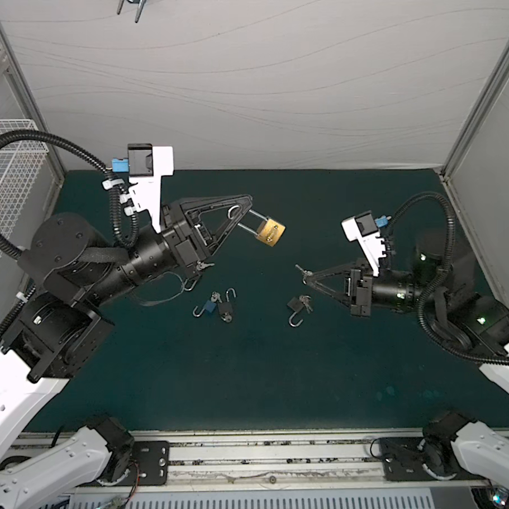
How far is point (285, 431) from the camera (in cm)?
79.7
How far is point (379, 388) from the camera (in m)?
0.84
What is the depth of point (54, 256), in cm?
36.6
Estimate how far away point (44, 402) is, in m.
0.42
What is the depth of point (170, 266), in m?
0.45
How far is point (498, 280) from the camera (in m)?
1.06
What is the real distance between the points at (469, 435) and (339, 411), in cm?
25.3
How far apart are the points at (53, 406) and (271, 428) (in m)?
0.49
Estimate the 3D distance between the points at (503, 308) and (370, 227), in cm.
19.4
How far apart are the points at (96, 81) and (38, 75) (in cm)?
14.2
